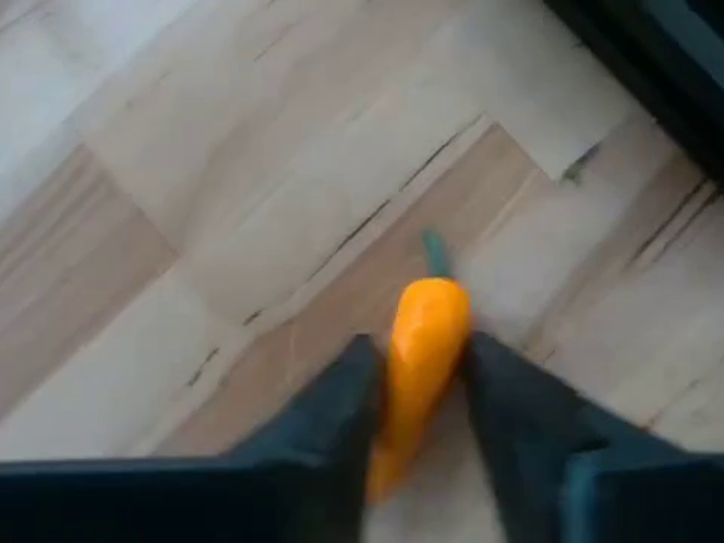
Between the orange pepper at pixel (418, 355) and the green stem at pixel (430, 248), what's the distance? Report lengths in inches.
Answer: 1.0 inches
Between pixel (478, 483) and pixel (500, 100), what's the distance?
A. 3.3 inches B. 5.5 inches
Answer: A
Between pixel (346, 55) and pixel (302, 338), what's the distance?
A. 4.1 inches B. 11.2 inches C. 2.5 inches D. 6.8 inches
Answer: C
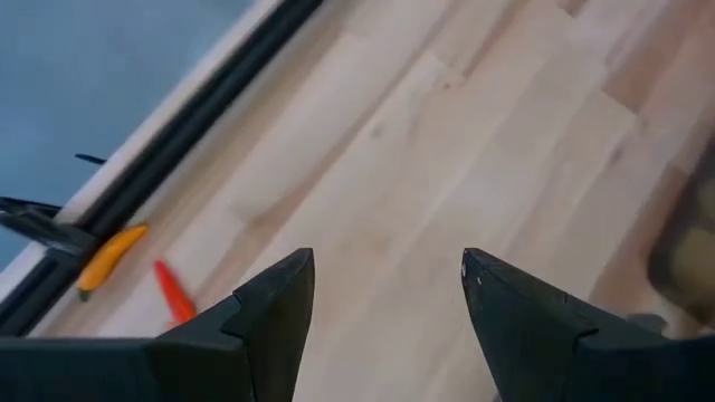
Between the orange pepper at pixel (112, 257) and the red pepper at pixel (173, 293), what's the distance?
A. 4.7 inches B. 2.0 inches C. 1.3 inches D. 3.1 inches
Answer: B
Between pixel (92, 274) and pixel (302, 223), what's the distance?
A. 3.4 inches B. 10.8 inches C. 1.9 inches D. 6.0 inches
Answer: D
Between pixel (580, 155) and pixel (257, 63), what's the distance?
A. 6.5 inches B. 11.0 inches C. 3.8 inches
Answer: B
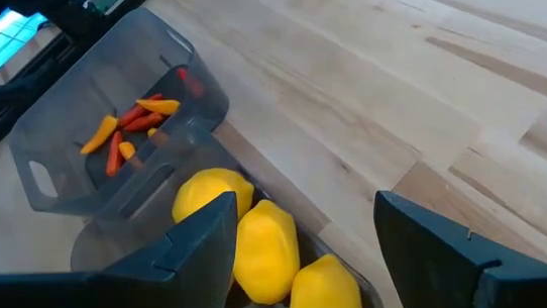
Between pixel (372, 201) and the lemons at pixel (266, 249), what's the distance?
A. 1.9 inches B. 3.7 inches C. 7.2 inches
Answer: B
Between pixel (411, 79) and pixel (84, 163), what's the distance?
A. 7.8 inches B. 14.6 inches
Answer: B
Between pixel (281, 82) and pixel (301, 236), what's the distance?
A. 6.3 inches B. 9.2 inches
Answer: A
